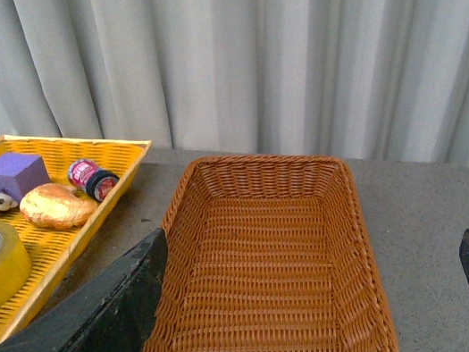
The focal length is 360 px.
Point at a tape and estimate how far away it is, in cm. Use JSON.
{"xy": [10, 256], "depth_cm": 40.1}
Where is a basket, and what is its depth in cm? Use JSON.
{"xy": [272, 278], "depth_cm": 42.2}
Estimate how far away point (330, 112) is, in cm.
69.1
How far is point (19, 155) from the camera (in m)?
0.552
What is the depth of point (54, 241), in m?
0.483
